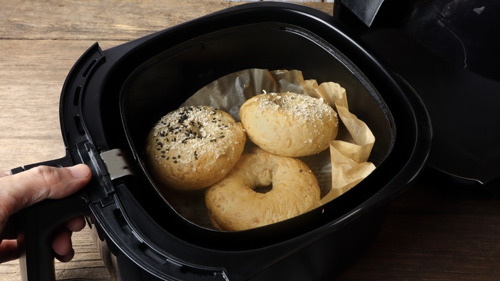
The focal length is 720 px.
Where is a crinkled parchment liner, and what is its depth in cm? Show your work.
Location: (322, 165)
Endpoints: (183, 105), (374, 140)
Size in pixels = √((374 − 183)² + (140 − 105)²) = 194 px
Real size ≈ 16.8 cm
Distance from the camera = focal length × real size ÷ size in pixels = 720 × 16.8 ÷ 194 = 62.4 cm
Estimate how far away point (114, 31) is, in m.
0.83
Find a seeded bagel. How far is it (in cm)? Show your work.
Location: (194, 147)
Endpoints: (148, 165), (243, 130)
Size in pixels = √((243 − 148)² + (165 − 130)²) = 101 px
Real size ≈ 8.5 cm
Distance from the camera = focal length × real size ÷ size in pixels = 720 × 8.5 ÷ 101 = 60.6 cm
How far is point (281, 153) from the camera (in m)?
0.62
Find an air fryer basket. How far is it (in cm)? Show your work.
Location: (241, 55)
Endpoints: (126, 82), (368, 82)
Size in pixels = 368 − 126 = 242 px
Real size ≈ 21.1 cm
Distance from the camera = focal length × real size ÷ size in pixels = 720 × 21.1 ÷ 242 = 62.8 cm
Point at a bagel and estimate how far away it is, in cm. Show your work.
Location: (258, 205)
Endpoints: (208, 208), (315, 177)
Size in pixels = √((315 − 208)² + (208 − 177)²) = 111 px
Real size ≈ 9.2 cm
Distance from the camera = focal length × real size ÷ size in pixels = 720 × 9.2 ÷ 111 = 59.7 cm
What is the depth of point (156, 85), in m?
0.61
